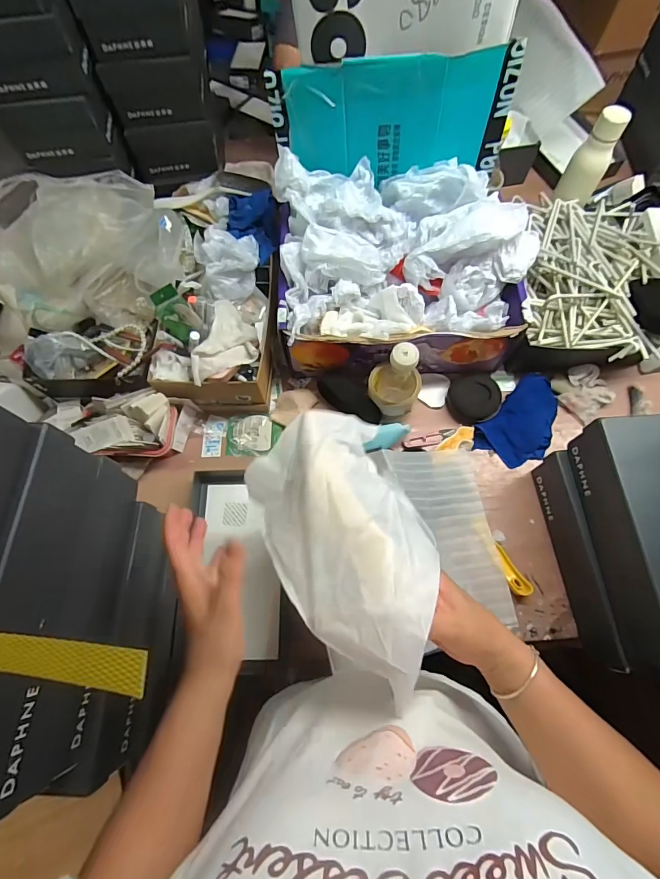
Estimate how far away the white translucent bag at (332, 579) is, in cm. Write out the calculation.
Edge pixels: (285, 429), (417, 680)
True size ≈ 27.6 cm
Size in pixels = √((417 − 285)² + (680 − 429)²) = 284 px
Focal length ≈ 400 px
Distance = focal length × true size / size in pixels = 400 × 27.6 / 284 = 38.9 cm
